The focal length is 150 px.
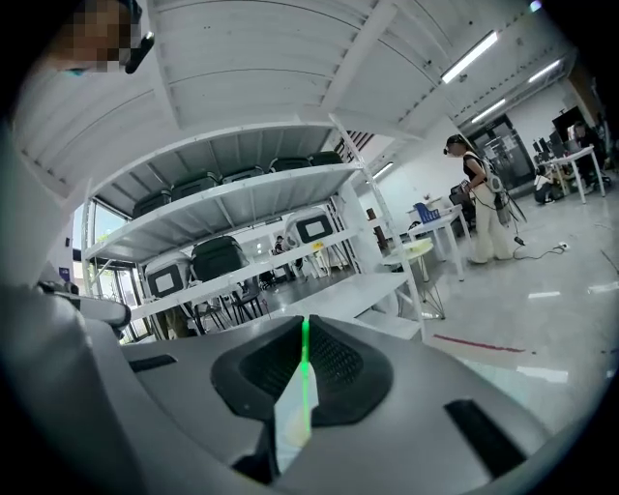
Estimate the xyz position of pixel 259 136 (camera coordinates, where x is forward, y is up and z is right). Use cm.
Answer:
(86.6, 75.9, -35.7)

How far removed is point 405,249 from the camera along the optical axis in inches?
45.18

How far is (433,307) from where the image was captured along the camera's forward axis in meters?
1.156

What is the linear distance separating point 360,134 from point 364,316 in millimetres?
4522

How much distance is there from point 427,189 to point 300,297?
4.337 meters

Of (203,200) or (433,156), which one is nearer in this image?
(203,200)

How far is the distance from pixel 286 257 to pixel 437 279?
6.833 feet

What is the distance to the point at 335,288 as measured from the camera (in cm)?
122.6

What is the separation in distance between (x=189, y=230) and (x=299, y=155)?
114.4 cm

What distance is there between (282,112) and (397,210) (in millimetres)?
4298

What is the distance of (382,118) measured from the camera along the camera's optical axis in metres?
2.202

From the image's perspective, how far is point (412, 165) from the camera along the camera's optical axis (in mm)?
3370

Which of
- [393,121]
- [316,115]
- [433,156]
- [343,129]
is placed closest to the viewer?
[343,129]

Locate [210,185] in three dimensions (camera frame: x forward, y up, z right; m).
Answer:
(0.718, 0.342, -0.580)

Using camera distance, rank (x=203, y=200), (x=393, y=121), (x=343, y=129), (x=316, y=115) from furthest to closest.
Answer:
(x=393, y=121), (x=316, y=115), (x=343, y=129), (x=203, y=200)

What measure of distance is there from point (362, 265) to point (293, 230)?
33.61 inches

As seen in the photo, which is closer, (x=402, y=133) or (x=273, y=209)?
(x=273, y=209)

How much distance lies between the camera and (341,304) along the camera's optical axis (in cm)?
84.9

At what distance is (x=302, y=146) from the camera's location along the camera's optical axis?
1156 mm

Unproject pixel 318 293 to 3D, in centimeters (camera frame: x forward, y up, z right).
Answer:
(125.0, -44.0, 7.5)

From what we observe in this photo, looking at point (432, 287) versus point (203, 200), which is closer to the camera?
point (203, 200)

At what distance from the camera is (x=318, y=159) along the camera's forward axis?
1001 mm

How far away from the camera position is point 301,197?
3.935 feet
